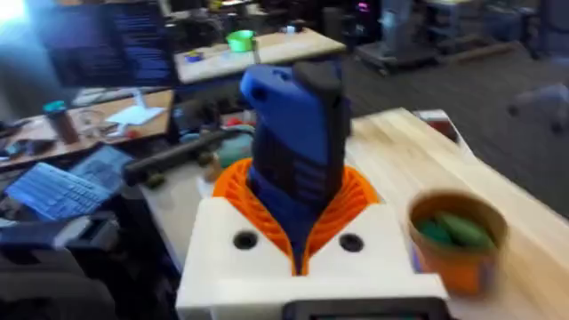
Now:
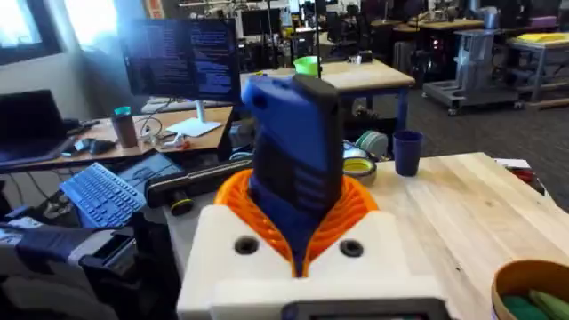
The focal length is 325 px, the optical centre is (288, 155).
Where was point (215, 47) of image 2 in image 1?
[144, 31]
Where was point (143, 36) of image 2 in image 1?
[62, 25]
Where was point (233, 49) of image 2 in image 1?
[162, 31]
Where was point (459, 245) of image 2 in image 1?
[387, 188]
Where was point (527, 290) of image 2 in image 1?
[433, 212]
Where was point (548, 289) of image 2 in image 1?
[448, 208]
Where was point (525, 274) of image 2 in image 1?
[431, 200]
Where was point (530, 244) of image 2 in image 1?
[439, 178]
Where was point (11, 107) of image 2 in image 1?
out of view
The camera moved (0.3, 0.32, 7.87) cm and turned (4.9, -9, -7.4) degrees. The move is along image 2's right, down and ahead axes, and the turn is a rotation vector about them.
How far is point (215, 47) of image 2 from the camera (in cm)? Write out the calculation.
In image 1: (144, 31)
Lens distortion: small
Corrected for the turn = (144, 31) rotated by (-4.9, 9, 7.4) degrees = (218, 54)
Shift in y = 54 − 47 = 7 px, too small to triangulate
Depth ≈ 117.8 cm
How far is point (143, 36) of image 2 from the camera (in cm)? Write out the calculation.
In image 1: (62, 25)
Lens distortion: small
Corrected for the turn = (62, 25) rotated by (-4.9, 9, 7.4) degrees = (150, 44)
Shift in y = 44 − 36 = 8 px, too small to triangulate
Depth ≈ 124.6 cm
